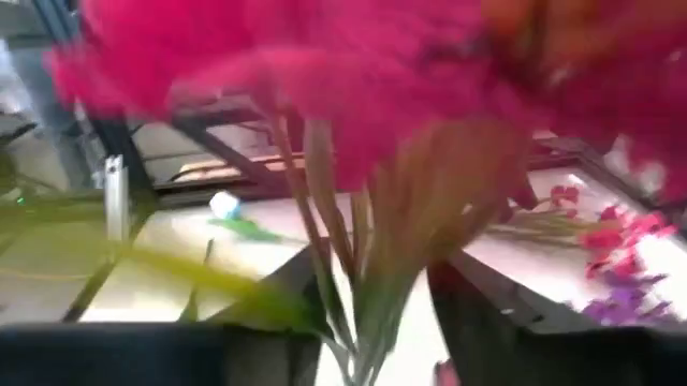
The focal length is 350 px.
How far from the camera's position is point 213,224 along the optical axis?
536 millimetres

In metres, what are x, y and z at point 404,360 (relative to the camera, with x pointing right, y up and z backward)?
(0.052, -0.154, -0.321)

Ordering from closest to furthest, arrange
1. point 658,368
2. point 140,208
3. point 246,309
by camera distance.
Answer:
point 658,368
point 246,309
point 140,208

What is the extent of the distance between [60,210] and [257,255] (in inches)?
15.49

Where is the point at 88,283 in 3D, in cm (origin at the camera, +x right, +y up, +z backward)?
(-33.8, -11.5, -44.7)

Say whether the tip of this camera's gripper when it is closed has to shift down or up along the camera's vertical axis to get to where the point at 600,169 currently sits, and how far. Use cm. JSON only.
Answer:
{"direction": "up", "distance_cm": 5.8}

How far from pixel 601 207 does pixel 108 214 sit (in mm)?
705

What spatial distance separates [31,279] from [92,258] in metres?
0.074

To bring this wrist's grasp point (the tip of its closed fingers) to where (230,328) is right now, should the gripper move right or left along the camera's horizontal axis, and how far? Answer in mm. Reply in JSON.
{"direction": "left", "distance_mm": 23}

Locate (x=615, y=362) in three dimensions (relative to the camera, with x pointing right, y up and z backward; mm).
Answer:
(31, -19, -39)

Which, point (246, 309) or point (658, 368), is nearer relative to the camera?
point (658, 368)

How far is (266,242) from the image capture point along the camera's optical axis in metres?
0.486

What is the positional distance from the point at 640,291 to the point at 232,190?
569mm

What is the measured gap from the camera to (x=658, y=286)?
0.360 metres

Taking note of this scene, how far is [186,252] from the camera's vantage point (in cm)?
48.4

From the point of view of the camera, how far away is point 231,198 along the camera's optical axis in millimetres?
546

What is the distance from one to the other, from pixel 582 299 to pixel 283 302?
1.307 ft

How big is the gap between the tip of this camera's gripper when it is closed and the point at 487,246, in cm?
37.1

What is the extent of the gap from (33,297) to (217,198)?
10.05 inches

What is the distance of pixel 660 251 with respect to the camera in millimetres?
401

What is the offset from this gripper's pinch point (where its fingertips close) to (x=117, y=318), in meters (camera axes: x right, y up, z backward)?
(-0.274, -0.123, -0.283)

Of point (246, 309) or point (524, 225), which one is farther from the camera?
point (524, 225)

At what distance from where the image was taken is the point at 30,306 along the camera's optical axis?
1.397 ft

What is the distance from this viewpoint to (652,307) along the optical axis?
31.9cm

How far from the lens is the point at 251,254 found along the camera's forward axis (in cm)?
46.6

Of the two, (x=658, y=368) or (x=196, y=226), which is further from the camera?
(x=196, y=226)

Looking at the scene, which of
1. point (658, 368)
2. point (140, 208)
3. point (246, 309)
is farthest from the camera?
point (140, 208)
